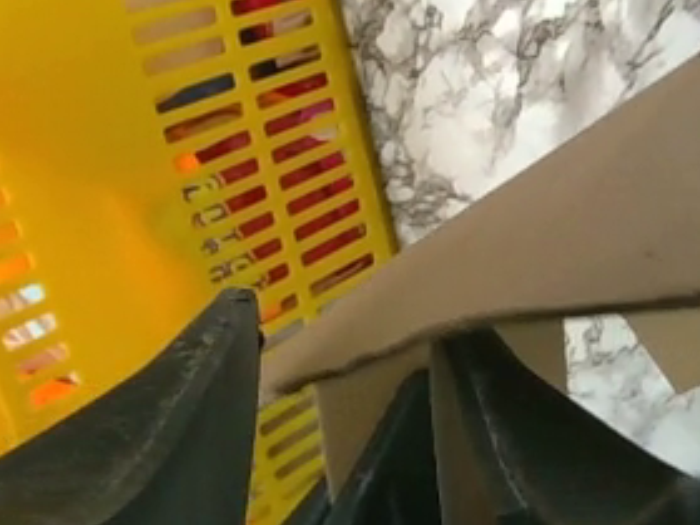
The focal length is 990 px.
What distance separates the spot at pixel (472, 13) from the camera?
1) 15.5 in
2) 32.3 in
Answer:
1
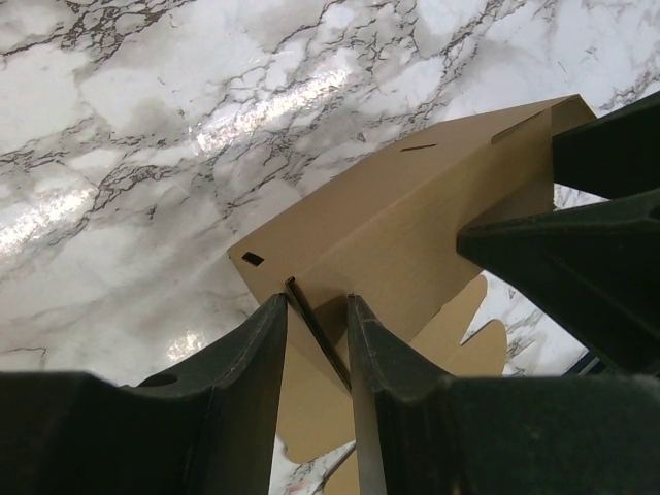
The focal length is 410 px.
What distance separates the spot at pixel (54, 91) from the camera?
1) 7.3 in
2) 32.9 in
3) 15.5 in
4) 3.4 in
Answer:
1
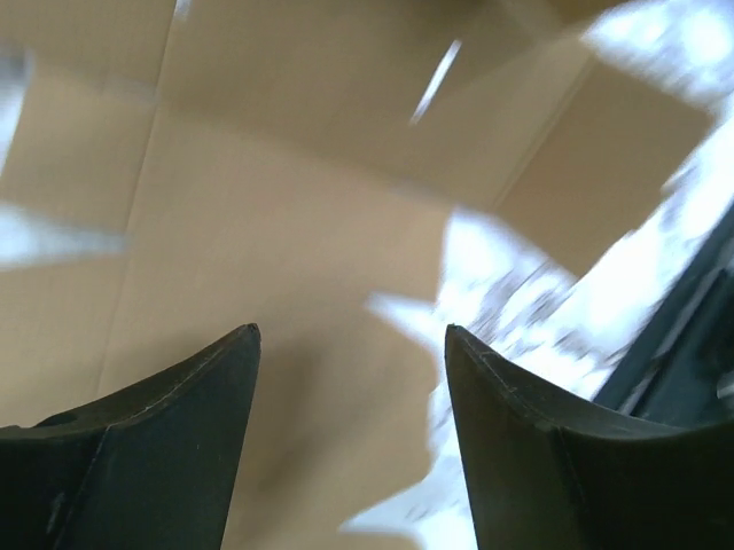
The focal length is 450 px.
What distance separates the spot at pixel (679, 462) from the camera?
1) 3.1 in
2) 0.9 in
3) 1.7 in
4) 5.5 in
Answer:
3
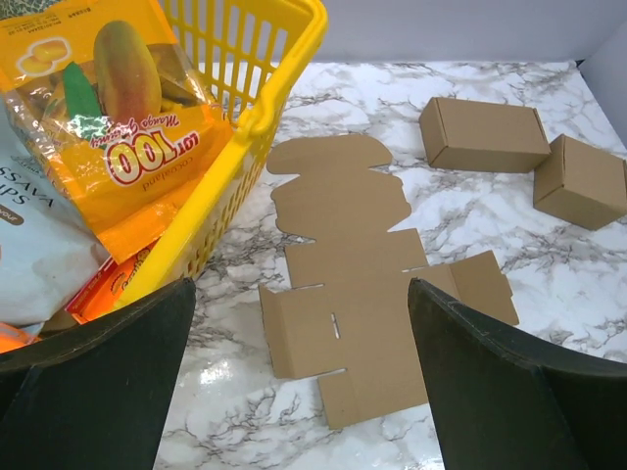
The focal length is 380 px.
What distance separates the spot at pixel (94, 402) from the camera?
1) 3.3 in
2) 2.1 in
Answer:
1
